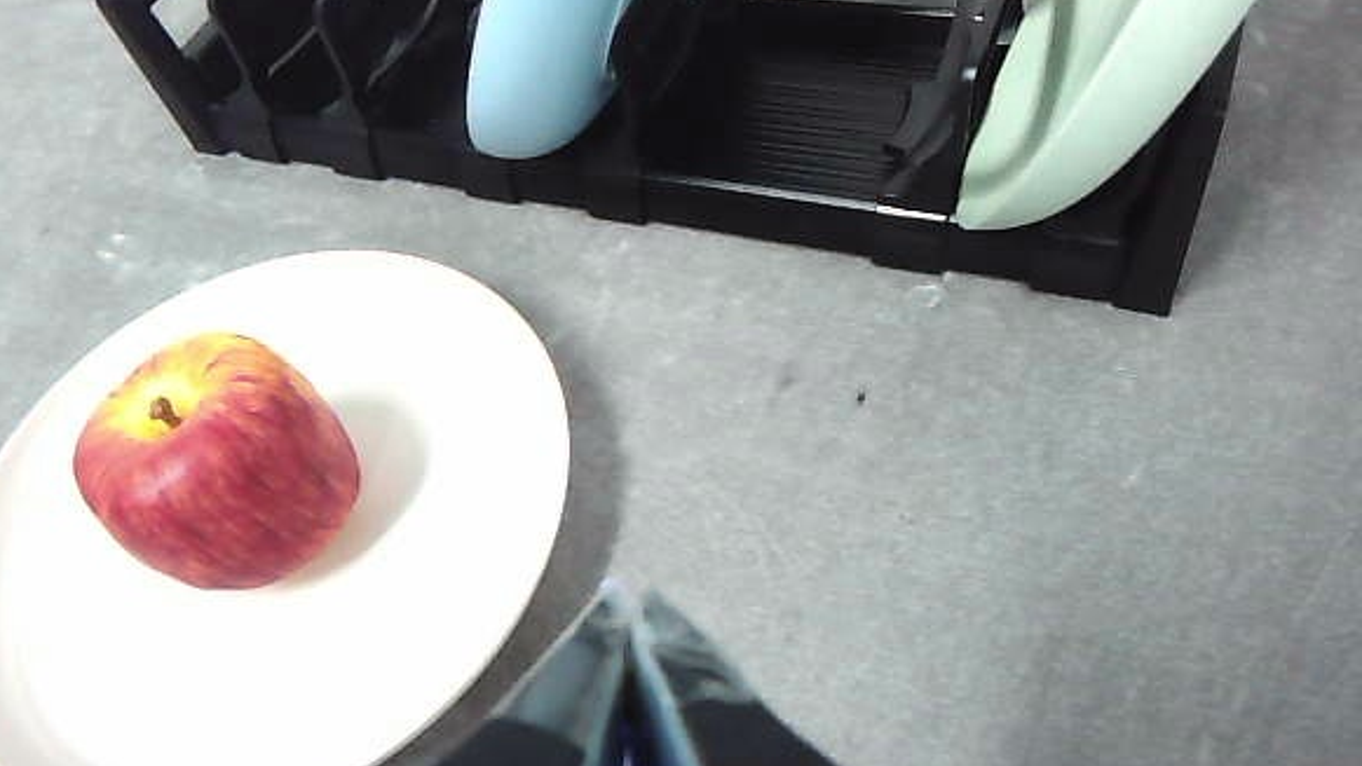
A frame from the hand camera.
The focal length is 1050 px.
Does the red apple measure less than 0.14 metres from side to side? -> yes
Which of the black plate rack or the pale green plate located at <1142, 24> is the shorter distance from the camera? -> the pale green plate
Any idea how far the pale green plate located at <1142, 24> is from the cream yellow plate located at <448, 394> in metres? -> about 0.226 metres
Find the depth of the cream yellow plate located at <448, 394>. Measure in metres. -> about 0.352 metres
